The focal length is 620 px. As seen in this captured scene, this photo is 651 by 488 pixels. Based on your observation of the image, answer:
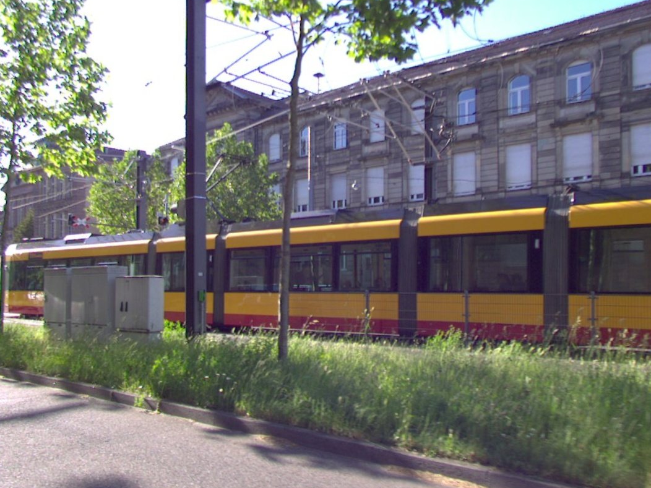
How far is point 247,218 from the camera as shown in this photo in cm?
1832

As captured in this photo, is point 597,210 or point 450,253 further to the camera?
point 450,253

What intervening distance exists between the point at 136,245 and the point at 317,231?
8.10m

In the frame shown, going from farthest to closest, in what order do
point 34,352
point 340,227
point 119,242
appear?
point 119,242
point 340,227
point 34,352

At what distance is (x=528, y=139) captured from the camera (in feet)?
124

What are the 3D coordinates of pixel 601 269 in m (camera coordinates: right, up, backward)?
(5.33, -0.49, -12.16)

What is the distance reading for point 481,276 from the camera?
635 inches

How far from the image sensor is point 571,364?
261 inches

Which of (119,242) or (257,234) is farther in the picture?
(119,242)

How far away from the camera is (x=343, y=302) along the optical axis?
15782 mm

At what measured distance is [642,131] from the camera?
33.9 metres

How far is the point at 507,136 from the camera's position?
126ft

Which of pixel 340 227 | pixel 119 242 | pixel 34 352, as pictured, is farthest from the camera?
pixel 119 242

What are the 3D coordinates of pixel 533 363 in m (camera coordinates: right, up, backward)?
(2.42, -1.36, -7.24)

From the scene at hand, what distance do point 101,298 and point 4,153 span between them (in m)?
4.05

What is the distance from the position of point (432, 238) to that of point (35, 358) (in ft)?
29.1

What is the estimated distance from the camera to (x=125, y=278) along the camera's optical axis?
12353 mm

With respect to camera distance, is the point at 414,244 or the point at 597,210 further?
the point at 414,244

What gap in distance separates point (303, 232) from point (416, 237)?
314 cm

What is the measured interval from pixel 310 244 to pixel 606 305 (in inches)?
297

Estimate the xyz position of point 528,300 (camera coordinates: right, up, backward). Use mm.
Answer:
(4183, -1136, -12908)

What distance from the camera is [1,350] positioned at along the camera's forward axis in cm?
1015

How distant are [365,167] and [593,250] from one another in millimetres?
33507
